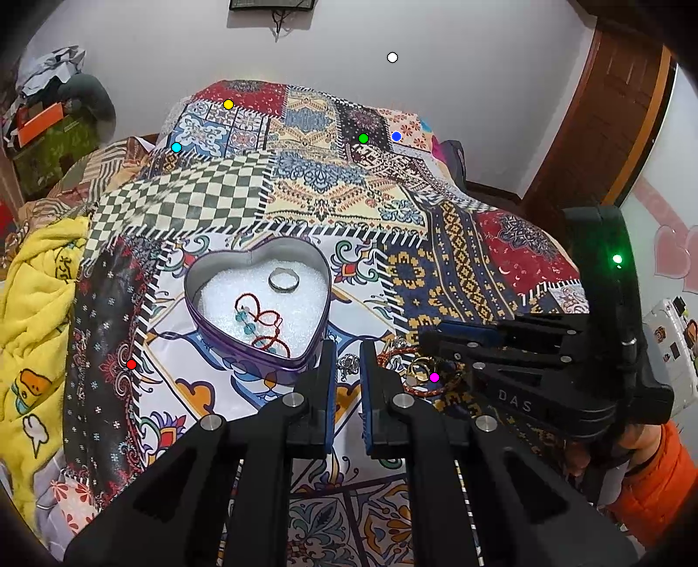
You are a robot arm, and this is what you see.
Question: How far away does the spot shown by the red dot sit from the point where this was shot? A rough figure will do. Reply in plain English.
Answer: In this image, the depth of the spot shown by the red dot is roughly 13 cm.

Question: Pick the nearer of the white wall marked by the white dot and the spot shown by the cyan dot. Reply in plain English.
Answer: From the camera's viewpoint, the closer of the white wall marked by the white dot and the spot shown by the cyan dot is the spot shown by the cyan dot.

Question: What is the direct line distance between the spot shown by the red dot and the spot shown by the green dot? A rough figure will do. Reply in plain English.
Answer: distance from the spot shown by the red dot to the spot shown by the green dot is roughly 62 cm

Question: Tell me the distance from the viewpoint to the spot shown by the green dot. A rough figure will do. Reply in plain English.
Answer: Along the camera's viewing axis, the spot shown by the green dot is 58 cm out.

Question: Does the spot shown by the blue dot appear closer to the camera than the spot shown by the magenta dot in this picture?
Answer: No.

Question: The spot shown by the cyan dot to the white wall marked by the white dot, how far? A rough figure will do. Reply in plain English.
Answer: Going straight from the spot shown by the cyan dot to the white wall marked by the white dot covers 124 cm.

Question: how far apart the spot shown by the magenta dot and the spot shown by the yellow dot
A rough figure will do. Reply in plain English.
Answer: The actual distance between the spot shown by the magenta dot and the spot shown by the yellow dot is close to 65 cm.

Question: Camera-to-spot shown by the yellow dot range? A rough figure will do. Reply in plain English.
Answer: In camera coordinates, the spot shown by the yellow dot has a depth of 47 cm.

